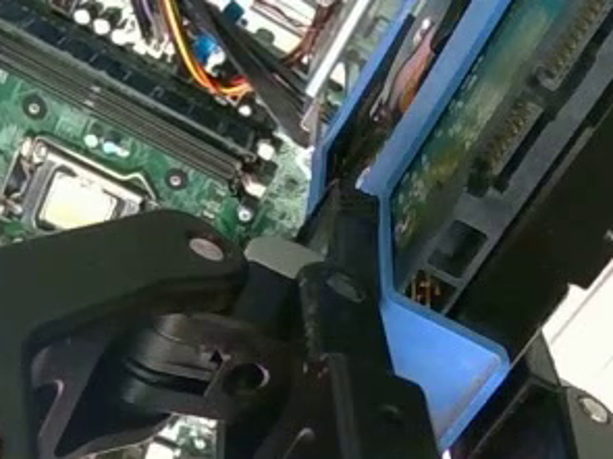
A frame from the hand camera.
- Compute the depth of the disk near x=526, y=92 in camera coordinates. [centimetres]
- About 11.2 centimetres.
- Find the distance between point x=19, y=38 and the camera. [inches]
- About 15.7 inches.
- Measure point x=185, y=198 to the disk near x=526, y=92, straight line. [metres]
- About 0.339 metres.
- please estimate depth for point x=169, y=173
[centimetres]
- About 43.1 centimetres.
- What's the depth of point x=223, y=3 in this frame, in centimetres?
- About 35.4 centimetres.
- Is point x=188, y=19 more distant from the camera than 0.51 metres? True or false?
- False.
